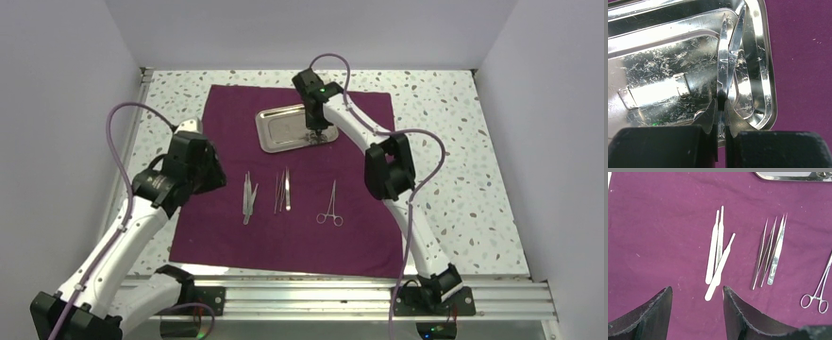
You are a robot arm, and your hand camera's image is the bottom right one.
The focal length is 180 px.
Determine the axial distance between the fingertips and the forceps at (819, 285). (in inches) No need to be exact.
5
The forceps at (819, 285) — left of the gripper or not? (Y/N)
N
